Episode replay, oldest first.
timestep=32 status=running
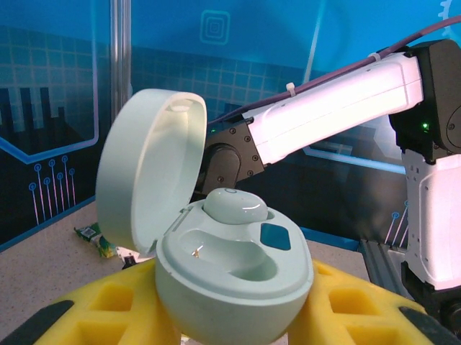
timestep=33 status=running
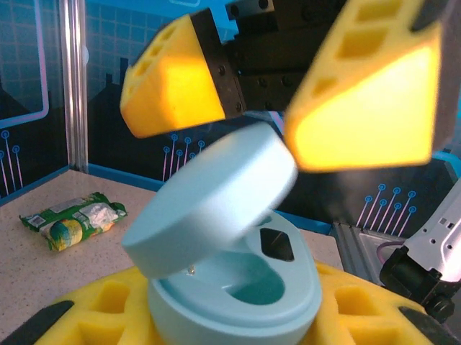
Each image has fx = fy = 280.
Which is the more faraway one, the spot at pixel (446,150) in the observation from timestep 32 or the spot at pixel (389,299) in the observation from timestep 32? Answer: spot at pixel (446,150) in the observation from timestep 32
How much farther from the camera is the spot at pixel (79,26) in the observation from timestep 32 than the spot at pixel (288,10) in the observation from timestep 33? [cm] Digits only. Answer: 51.1
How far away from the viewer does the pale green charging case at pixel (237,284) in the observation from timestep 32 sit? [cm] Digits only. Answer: 6.2
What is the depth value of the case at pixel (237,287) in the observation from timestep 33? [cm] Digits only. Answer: 6.5
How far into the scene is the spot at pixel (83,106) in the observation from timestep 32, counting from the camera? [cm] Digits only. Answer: 70.0
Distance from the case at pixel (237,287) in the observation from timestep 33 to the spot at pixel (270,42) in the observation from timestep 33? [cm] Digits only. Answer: 12.5
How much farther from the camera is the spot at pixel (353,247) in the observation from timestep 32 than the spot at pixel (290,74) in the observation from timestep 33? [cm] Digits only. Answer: 59.0
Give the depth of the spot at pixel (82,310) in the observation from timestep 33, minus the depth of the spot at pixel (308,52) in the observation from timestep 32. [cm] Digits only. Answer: -59.4
